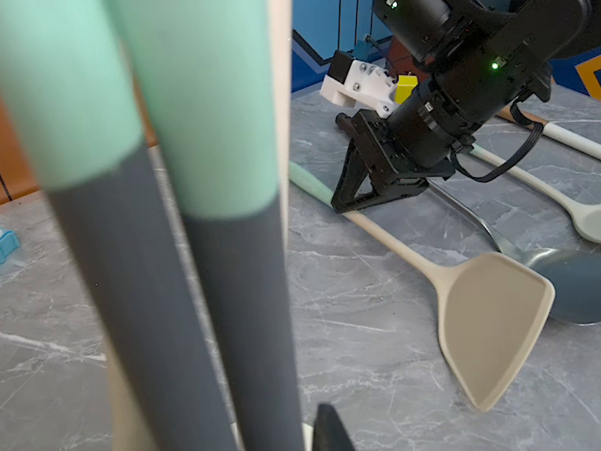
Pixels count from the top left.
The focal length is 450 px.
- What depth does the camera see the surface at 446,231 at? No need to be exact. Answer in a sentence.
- Along the camera's viewing axis, the surface at 446,231 is 0.47 metres out.
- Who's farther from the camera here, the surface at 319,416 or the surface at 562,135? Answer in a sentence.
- Depth comparison of the surface at 319,416 and the surface at 562,135: the farther is the surface at 562,135.
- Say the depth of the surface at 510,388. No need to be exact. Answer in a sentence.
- The depth at the surface at 510,388 is 0.36 metres.
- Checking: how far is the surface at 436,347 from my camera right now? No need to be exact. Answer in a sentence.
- From where the picture was taken, the surface at 436,347 is about 0.38 metres away.
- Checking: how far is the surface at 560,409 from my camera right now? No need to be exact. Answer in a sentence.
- In camera coordinates, the surface at 560,409 has a depth of 0.35 metres.
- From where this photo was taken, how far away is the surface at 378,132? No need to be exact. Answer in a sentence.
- The camera's distance to the surface at 378,132 comes out to 0.38 metres.
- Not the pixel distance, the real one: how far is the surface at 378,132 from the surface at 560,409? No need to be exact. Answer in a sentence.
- A string stretched from the surface at 378,132 to the surface at 560,409 would measure 0.23 metres.
